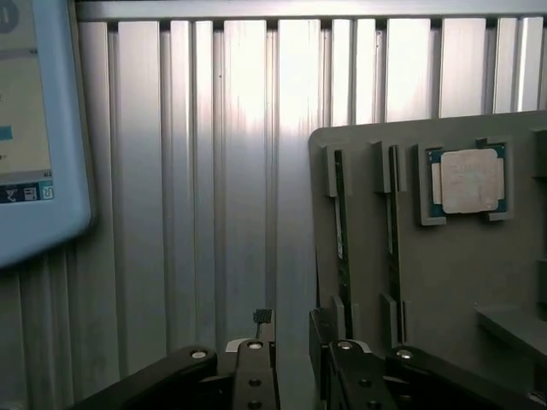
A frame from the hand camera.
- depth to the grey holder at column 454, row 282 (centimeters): 24.6
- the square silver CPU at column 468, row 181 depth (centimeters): 22.8
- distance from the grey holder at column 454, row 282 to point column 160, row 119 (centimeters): 25.0
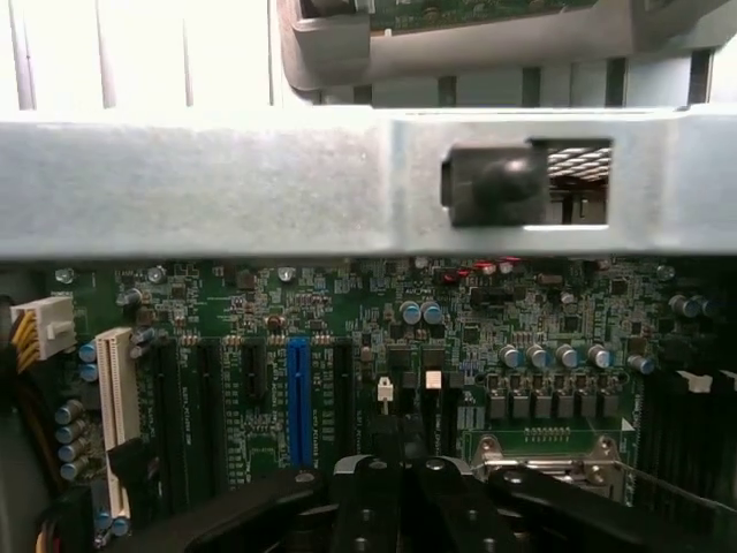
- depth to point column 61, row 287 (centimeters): 20.4
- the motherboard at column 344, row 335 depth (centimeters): 20.7
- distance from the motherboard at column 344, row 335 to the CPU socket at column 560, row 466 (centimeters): 11.8
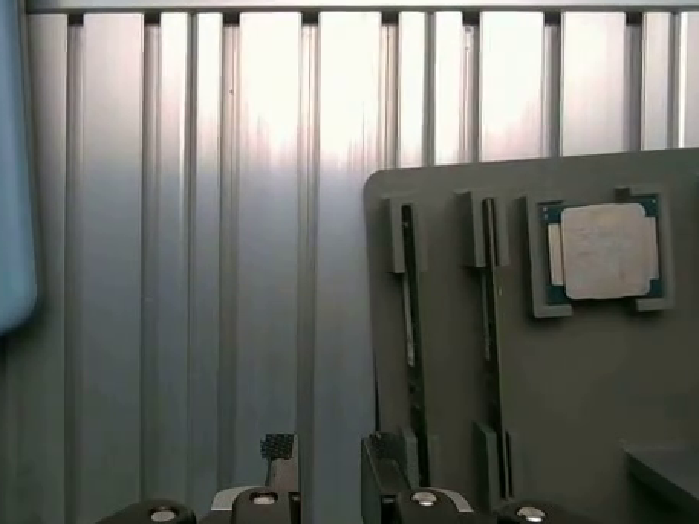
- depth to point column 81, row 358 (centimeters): 29.2
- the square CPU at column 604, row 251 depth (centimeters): 28.4
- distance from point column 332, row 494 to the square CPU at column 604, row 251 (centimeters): 17.3
